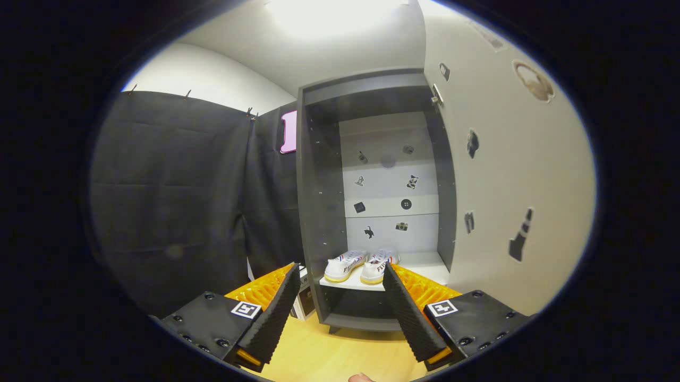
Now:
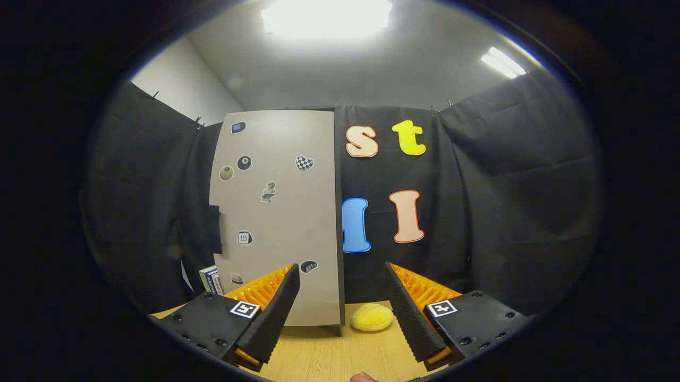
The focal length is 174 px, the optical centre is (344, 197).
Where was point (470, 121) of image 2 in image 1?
out of view
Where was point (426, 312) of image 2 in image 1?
on the gripper
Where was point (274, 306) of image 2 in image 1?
on the gripper
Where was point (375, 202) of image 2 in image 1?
hidden
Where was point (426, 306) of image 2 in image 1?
on the gripper
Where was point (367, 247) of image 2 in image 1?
hidden
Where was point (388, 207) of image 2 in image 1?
hidden
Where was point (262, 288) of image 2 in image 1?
on the gripper
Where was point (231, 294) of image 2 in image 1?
on the gripper
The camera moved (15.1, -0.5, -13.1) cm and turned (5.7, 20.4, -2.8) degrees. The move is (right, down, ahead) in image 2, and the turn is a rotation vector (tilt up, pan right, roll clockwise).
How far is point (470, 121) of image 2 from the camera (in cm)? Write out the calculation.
Same point in image 1: out of view, so can't triangulate
Estimated depth ≈ 67.9 cm
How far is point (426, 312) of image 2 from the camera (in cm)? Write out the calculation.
Same point in image 1: it moves with the camera, so can't triangulate
Estimated depth ≈ 6.4 cm
